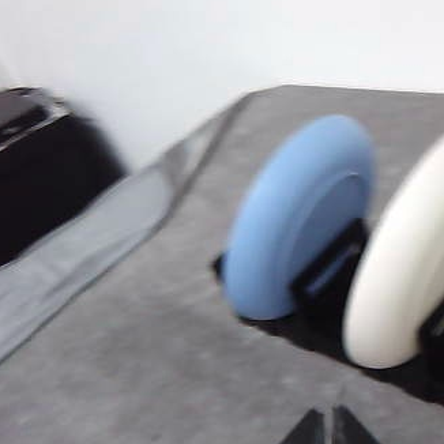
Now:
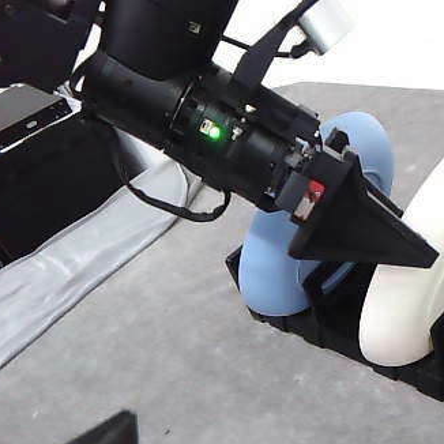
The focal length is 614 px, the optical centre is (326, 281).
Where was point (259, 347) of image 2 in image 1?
[246, 351]
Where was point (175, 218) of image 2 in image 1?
[159, 223]
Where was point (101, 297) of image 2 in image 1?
[86, 303]
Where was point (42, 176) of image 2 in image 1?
[25, 181]
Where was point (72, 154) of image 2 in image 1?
[55, 158]
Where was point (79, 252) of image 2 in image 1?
[63, 258]
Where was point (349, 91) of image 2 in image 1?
[333, 94]
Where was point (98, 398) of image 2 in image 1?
[85, 405]
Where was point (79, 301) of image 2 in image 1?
[64, 307]
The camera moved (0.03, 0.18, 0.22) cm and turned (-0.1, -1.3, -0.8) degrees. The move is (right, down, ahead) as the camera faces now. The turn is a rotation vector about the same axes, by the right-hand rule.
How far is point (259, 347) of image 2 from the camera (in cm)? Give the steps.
In image 1: (246, 351)
Lens distortion: small
Without the rotation = (246, 351) rotated by (0.1, 1.3, 0.8) degrees = (259, 349)
Disparity in y = 349 - 347 = 2 px, too small to triangulate
Depth by eye ≈ 59.5 cm
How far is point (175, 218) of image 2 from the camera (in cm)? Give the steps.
In image 1: (159, 223)
Lens distortion: small
Without the rotation = (159, 223) rotated by (0.1, 1.3, 0.8) degrees = (175, 220)
Disparity in y = 220 - 218 = 2 px, too small to triangulate
Depth by eye ≈ 84.8 cm
